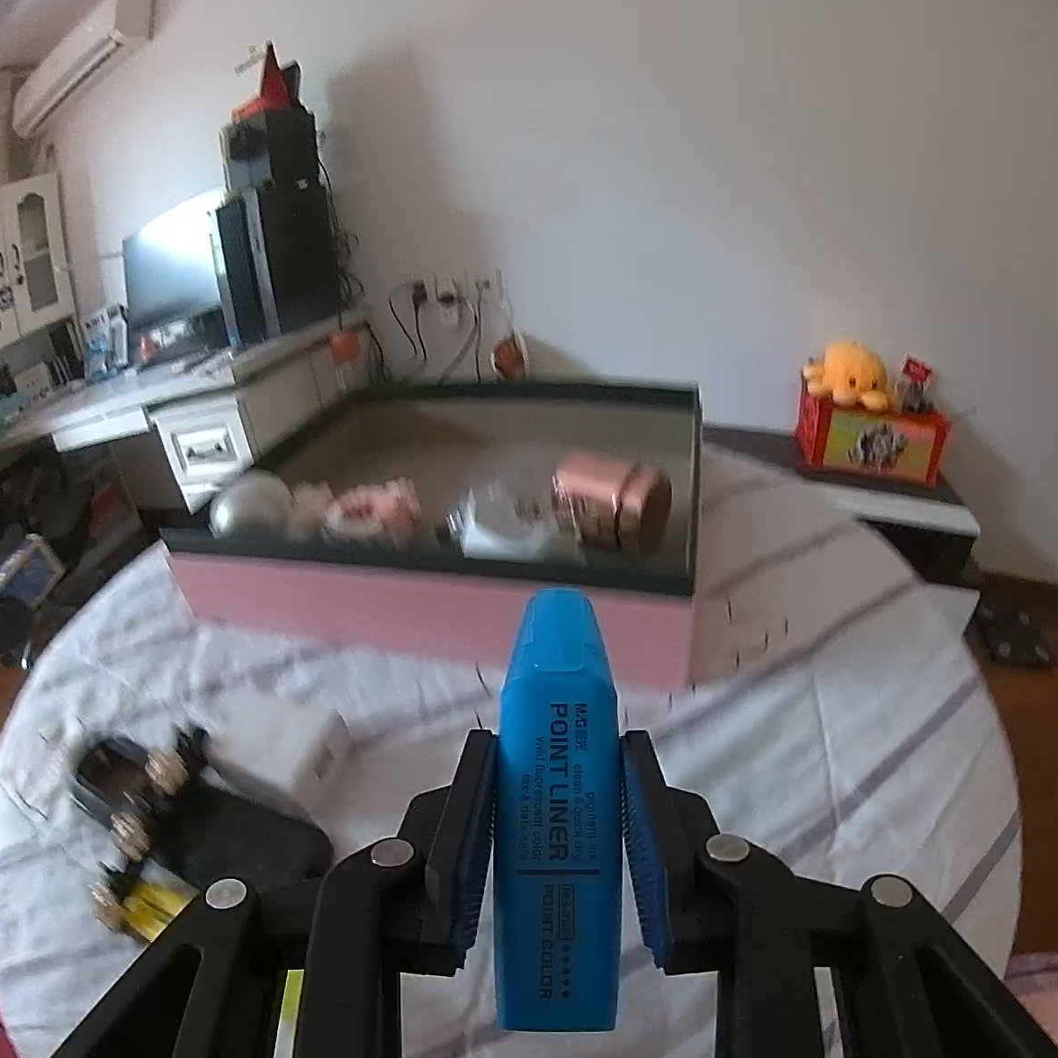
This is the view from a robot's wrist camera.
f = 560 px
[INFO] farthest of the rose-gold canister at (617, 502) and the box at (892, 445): box
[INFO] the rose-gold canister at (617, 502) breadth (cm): 6.0
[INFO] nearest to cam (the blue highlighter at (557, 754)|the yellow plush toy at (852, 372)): blue highlighter
